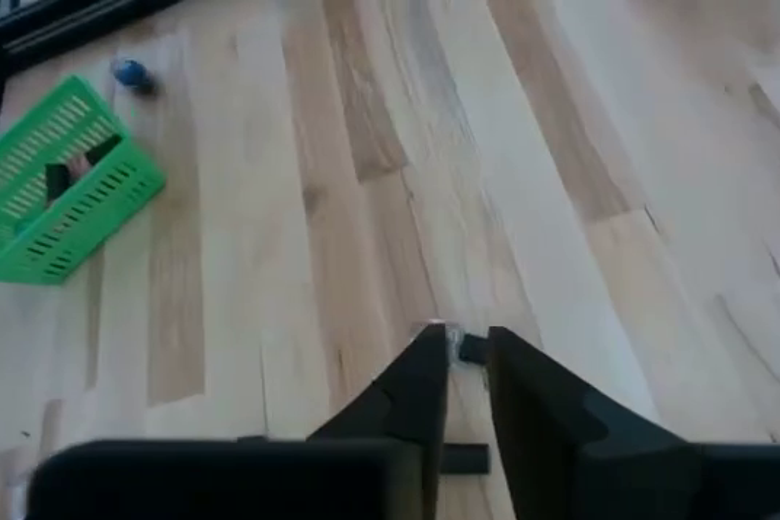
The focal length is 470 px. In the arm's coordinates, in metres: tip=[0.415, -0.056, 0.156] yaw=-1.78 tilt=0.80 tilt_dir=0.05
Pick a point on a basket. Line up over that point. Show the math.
Basket: at (25, 241)
Going straight down, the gripper lands at: (520, 415)
Offset right in the picture ~ -0.337 m
Offset up in the picture ~ 0.121 m
Picture right, in the arm's axes = (cos(yaw), sin(yaw)) = (cos(-1.78), sin(-1.78)) = (-0.208, -0.978)
Picture up, in the arm's axes = (-sin(yaw), cos(yaw)) = (0.978, -0.208)
Move = offset right * picture right + offset up * picture up = -0.337 * (-0.208, -0.978) + 0.121 * (0.978, -0.208) = (0.188, 0.304) m
New position = tip + move = (0.415, -0.056) + (0.188, 0.304) = (0.603, 0.248) m
Length of the move = sqrt(0.188**2 + 0.304**2) = 0.357 m
Lined up before moving (within 0.02 m)? 0.357 >= 0.02, so no
